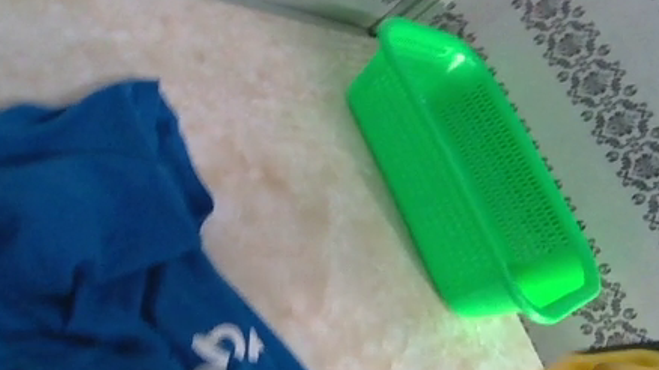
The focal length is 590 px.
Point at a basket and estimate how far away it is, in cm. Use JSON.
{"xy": [524, 263], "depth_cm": 77.1}
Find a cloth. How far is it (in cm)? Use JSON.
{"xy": [39, 244], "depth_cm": 31.7}
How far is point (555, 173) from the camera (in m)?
0.775
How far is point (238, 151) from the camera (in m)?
0.546
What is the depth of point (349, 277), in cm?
56.2
